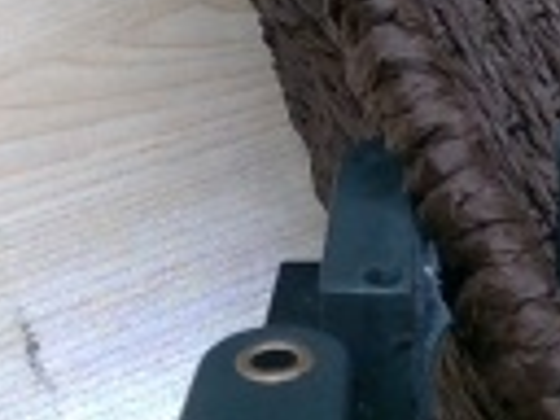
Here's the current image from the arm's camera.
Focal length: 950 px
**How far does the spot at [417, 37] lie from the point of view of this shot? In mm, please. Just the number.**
98

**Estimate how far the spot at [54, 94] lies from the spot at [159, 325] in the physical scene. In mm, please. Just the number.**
63

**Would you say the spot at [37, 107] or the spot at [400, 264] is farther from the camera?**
spot at [37, 107]

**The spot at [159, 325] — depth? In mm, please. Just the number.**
202

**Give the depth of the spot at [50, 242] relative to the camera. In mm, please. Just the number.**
212

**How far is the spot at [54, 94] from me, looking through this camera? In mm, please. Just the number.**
227

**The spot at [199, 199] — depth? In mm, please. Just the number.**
212

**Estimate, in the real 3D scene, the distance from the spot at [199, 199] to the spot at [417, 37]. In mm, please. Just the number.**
119

